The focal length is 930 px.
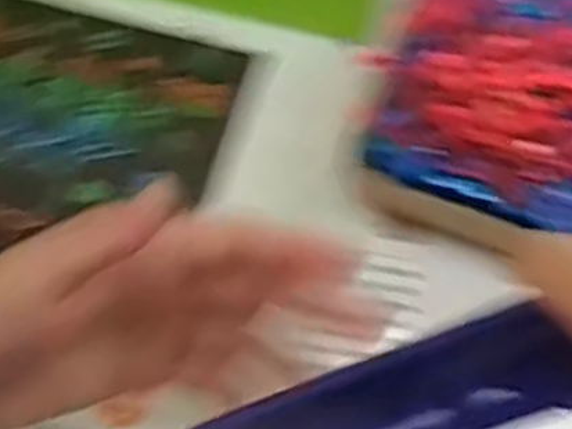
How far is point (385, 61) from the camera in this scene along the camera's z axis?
0.409 meters

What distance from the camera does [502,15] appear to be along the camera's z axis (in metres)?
0.419

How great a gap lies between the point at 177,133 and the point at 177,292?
0.154 metres

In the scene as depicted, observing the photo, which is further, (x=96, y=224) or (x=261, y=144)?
(x=261, y=144)

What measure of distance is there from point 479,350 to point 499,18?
19.8 centimetres

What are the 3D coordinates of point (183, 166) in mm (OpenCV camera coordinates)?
(-52, -24, 468)

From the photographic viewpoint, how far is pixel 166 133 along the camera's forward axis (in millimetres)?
470

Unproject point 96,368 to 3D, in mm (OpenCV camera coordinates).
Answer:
(-69, 56, 341)

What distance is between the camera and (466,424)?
277mm

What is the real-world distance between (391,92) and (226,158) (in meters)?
0.094

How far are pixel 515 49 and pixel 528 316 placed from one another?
7.10 inches

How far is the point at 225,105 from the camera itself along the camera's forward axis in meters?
0.475

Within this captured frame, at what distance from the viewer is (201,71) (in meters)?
0.480

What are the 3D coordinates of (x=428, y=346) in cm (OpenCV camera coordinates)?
(4.1, 3.7, 27.1)

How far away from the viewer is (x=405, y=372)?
0.274m

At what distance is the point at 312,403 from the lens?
27.6 cm

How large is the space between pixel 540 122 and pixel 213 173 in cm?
15.9

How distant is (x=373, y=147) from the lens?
413 mm

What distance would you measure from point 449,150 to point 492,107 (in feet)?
0.085
